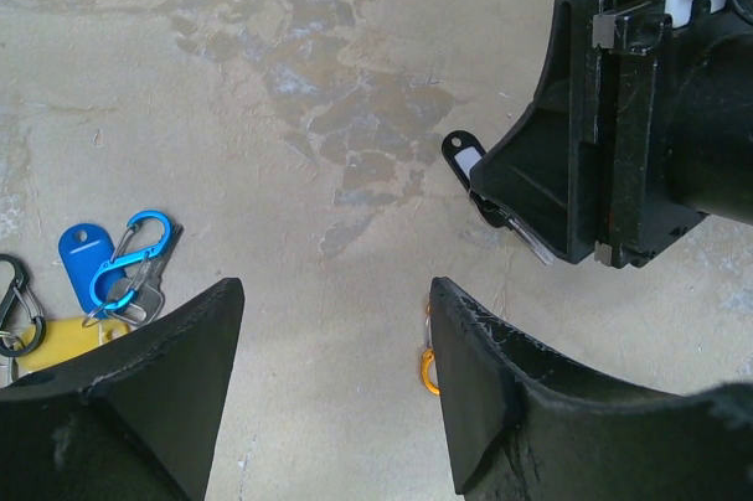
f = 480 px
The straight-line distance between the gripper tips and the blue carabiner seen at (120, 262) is 14 cm.
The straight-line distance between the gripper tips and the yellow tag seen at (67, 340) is 15 cm.
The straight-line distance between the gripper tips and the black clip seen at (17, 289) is 17 cm.
